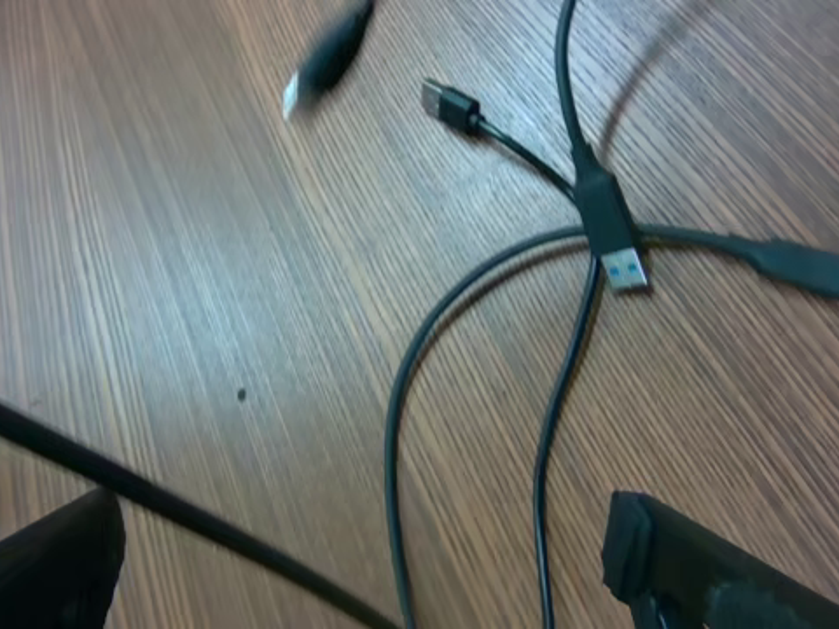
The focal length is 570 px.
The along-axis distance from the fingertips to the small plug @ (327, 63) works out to 22.4 centimetres.
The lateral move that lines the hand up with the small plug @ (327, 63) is 2.3 centimetres to the left.
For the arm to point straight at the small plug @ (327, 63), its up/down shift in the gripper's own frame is 6.8 centimetres up.
